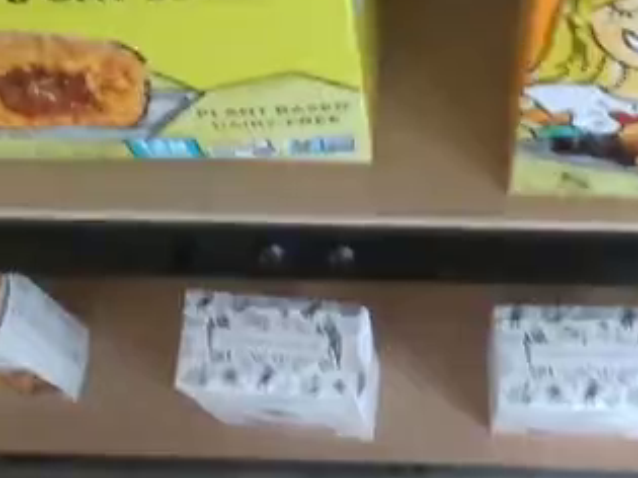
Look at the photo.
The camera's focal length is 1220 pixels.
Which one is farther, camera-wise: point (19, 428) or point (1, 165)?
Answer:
point (19, 428)
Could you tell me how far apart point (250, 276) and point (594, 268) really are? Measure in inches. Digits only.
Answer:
4.3
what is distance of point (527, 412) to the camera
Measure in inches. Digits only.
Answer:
32.0
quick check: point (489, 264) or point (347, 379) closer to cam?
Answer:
point (489, 264)
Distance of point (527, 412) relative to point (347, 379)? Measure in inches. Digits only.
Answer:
4.9
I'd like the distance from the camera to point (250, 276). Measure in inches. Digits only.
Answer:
15.4
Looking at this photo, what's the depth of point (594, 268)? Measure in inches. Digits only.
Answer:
14.7
